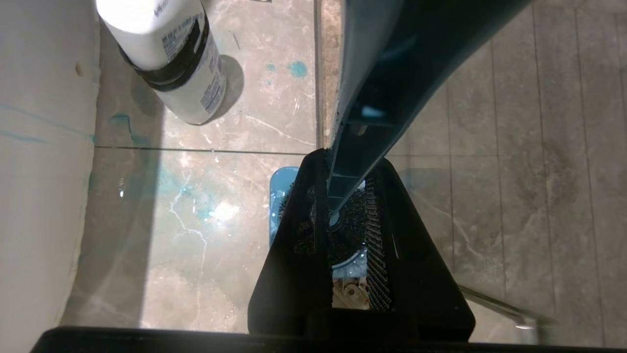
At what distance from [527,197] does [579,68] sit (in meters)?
0.250

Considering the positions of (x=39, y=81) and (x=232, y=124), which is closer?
(x=39, y=81)

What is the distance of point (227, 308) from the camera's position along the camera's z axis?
42.5 cm

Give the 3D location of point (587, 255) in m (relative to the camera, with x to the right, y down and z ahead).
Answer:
(0.431, 0.128, 0.500)

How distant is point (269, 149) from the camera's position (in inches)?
18.09

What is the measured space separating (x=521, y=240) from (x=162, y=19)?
54.5 centimetres

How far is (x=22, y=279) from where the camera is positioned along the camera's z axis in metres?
0.331

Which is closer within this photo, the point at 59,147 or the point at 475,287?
the point at 59,147

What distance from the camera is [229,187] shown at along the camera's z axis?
0.443 m

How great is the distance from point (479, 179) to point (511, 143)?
8.3 centimetres

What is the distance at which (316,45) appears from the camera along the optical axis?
49.6cm

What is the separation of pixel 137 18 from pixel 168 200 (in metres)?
0.254

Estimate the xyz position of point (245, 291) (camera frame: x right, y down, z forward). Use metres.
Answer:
(-0.096, 0.158, 0.431)

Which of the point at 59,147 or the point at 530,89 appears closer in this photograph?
the point at 59,147

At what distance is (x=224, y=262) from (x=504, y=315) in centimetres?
41.7

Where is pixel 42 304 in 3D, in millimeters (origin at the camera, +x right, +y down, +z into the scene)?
(-315, 149, 362)

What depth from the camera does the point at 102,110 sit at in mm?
427

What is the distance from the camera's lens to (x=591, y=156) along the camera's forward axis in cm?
52.3

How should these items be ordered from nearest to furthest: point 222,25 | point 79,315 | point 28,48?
point 28,48, point 79,315, point 222,25

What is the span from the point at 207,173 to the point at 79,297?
0.223 m

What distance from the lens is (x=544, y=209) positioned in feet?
1.636

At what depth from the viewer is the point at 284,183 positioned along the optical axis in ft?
0.940

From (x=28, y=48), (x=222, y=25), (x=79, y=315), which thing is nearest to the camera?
(x=28, y=48)
